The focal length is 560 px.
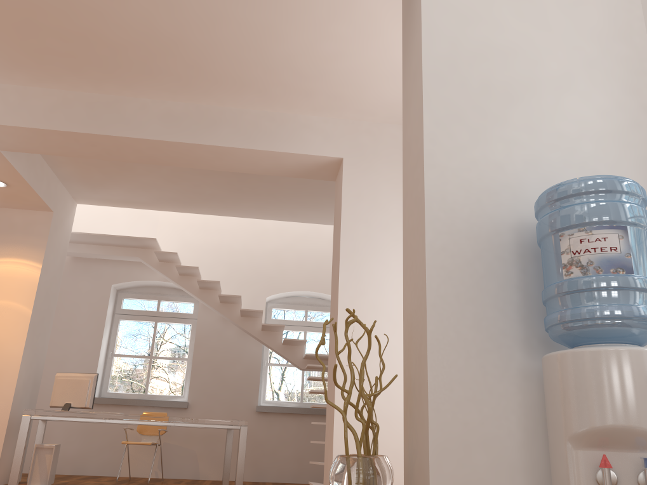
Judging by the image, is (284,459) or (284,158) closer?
(284,158)

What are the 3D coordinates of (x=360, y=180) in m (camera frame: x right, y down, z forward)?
(0.33, -0.55, 5.02)

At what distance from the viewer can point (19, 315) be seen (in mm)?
6236

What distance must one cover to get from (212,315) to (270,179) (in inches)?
112

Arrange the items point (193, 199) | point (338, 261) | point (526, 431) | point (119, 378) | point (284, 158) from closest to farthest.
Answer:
point (526, 431), point (338, 261), point (284, 158), point (193, 199), point (119, 378)

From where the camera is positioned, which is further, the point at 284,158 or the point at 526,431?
the point at 284,158

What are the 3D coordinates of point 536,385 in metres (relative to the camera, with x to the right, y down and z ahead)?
(0.79, 0.53, 2.09)

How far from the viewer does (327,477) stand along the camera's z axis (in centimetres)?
440

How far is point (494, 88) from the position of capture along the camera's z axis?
2510 millimetres

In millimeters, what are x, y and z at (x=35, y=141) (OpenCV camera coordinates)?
(-2577, -900, 5035)

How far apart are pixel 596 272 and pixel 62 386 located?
591 cm

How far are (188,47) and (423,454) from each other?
3.52 metres

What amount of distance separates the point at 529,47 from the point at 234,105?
3.04 m

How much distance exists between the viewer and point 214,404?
8000 mm

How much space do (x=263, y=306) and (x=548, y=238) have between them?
22.4 feet

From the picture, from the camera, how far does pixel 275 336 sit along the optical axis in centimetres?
775

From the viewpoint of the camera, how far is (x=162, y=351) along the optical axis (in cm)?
1018

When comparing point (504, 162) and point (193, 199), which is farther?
point (193, 199)

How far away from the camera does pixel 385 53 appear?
4.30 meters

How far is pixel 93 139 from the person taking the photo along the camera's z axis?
496 centimetres

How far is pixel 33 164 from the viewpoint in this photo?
5.99 metres

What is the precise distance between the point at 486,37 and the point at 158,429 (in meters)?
6.20

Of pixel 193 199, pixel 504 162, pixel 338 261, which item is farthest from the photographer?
pixel 193 199
